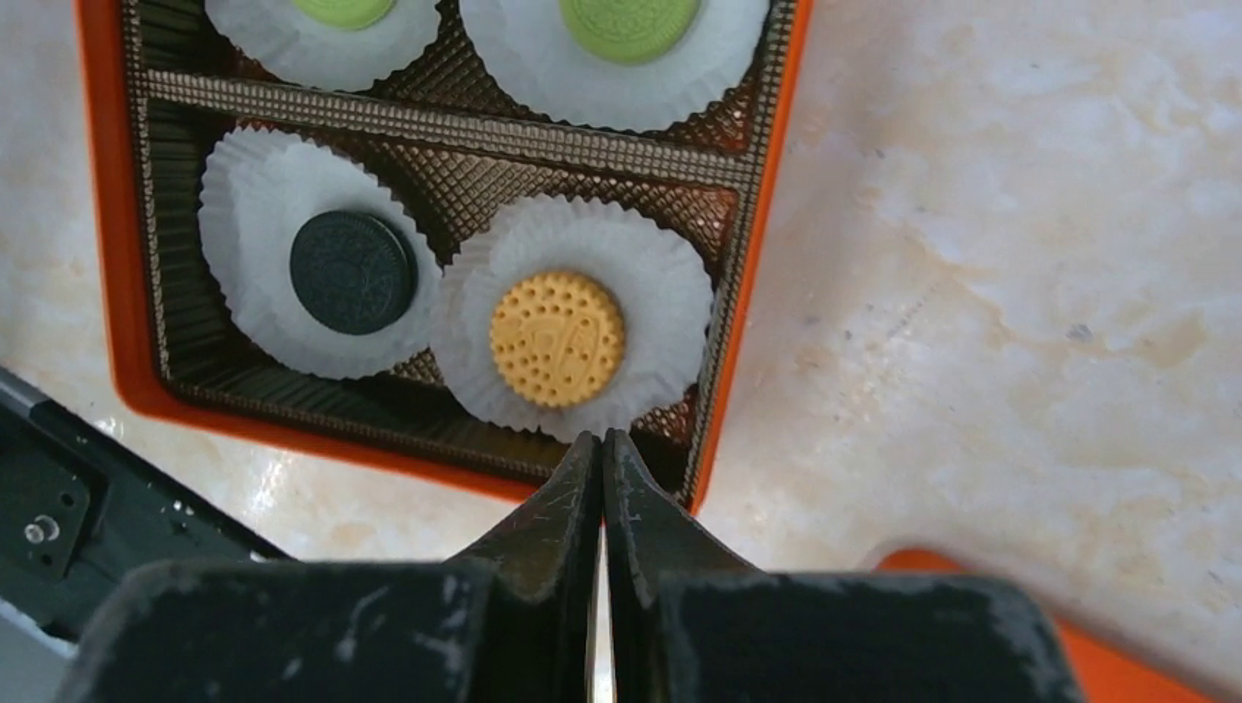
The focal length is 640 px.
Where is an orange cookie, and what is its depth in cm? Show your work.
Location: (558, 325)
Edge pixels: (491, 339), (624, 339)
Apparent span = 624 - 491 = 133 px
Actual span: about 4.7 cm
Distance from the camera = focal length * actual span / apparent span = 640 * 4.7 / 133 = 22.6 cm
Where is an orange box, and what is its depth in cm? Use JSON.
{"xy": [175, 87], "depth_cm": 19.9}
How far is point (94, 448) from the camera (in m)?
0.295
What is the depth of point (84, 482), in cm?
29.1
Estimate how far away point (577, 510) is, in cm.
9.5
